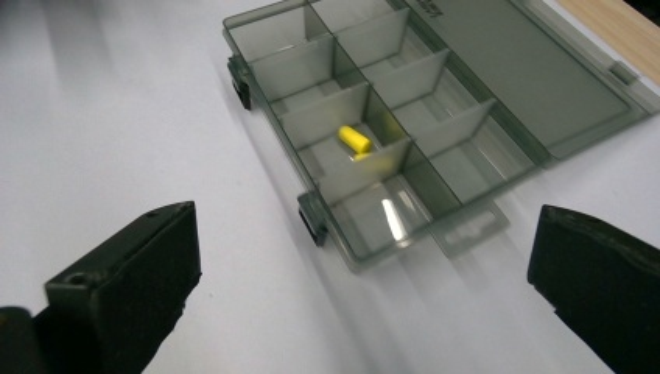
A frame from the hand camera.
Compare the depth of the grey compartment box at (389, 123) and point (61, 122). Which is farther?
Point (61, 122).

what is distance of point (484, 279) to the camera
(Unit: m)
0.20m.

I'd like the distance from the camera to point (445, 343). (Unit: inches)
7in.

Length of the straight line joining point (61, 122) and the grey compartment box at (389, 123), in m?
0.24m.

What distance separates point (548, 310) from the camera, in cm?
19cm.

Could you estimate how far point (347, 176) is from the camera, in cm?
20cm.

